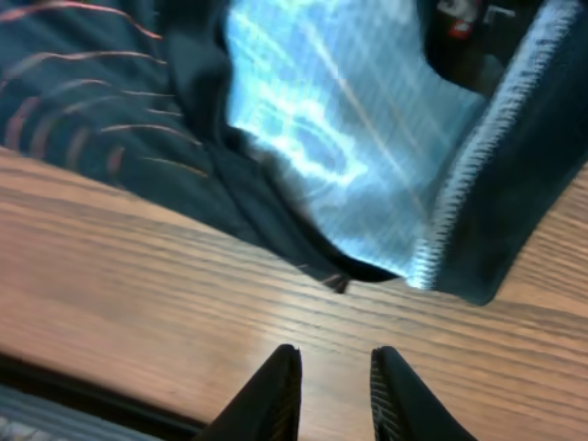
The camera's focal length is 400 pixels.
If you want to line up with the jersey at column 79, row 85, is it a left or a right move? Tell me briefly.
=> I'd say left.
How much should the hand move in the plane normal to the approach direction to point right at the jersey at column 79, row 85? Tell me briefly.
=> Move 3.4 in to the left and 2.2 in up.
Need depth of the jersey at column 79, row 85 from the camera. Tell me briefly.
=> The depth is 5.3 in.
